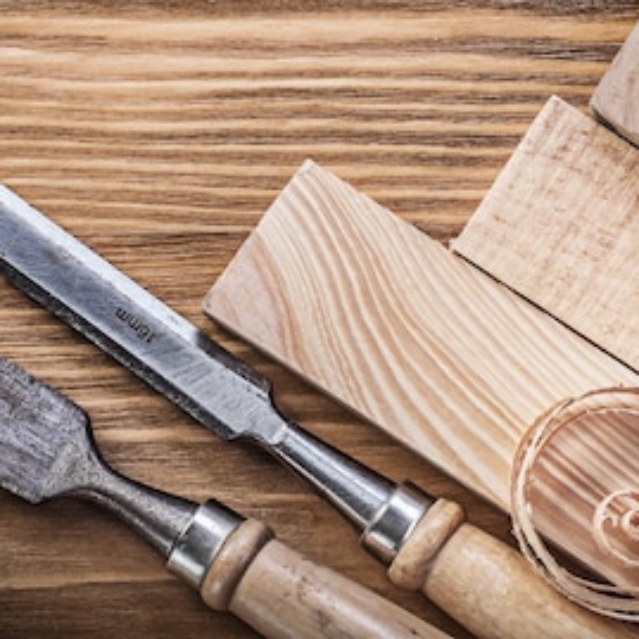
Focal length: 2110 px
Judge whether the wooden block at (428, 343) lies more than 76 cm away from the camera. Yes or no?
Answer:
No
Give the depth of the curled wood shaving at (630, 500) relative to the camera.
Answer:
49.5 cm
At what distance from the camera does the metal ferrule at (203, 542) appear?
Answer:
50.3 cm
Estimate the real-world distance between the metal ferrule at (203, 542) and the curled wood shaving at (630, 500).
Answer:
10.2 cm
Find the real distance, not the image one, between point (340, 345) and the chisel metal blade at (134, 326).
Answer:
5.2 cm
